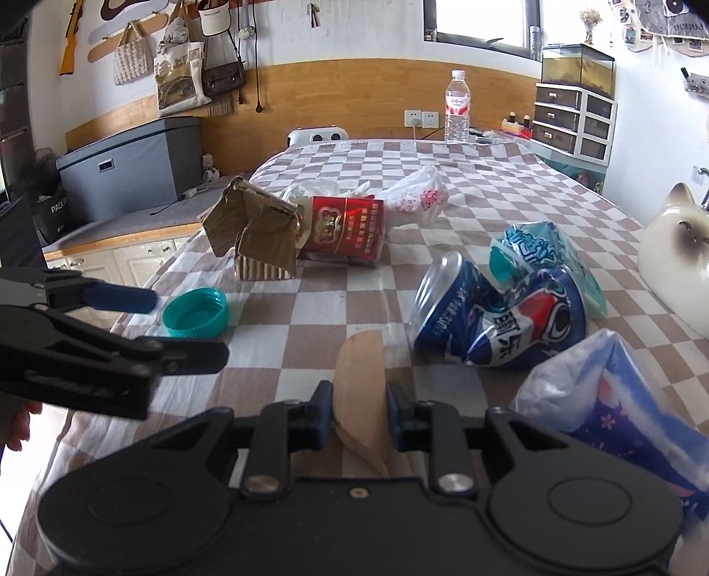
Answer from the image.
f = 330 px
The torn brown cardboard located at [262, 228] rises 0.083 metres from the table.
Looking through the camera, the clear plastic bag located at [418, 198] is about 0.266 metres away.
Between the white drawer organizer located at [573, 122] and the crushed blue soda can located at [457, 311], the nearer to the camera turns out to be the crushed blue soda can.
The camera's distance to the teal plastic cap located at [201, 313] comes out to 0.224 metres.
